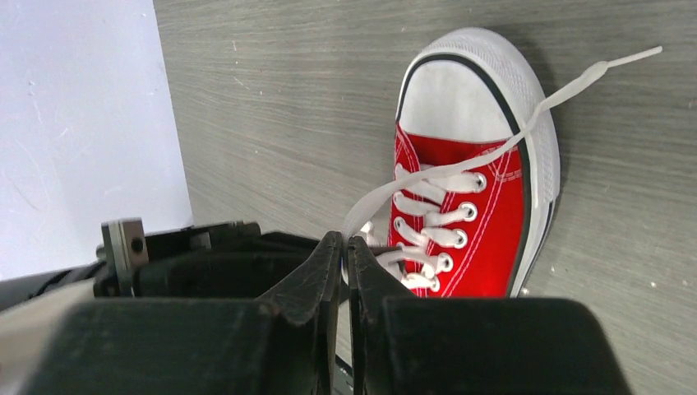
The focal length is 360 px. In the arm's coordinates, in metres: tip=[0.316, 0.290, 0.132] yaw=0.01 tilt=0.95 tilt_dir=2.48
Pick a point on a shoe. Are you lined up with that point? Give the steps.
Shoe: pixel (473, 189)
Going straight down, the gripper lands at: (440, 200)
Offset right in the picture ≈ 0.017 m
Offset up in the picture ≈ 0.010 m
Picture right, in the arm's axes = (cos(yaw), sin(yaw)) = (cos(0.01), sin(0.01)) = (1.000, 0.010)
Picture up, in the arm's axes = (-sin(yaw), cos(yaw)) = (-0.010, 1.000)
Move = offset right * picture right + offset up * picture up = 0.017 * (1.000, 0.010) + 0.010 * (-0.010, 1.000) = (0.017, 0.010) m
Target = tip + move = (0.316, 0.290) + (0.017, 0.010) = (0.333, 0.300) m
Distance to move = sqrt(0.017^2 + 0.010^2) = 0.01972 m
Lined up (within 0.02 m)? 0.01972 < 0.02, so yes
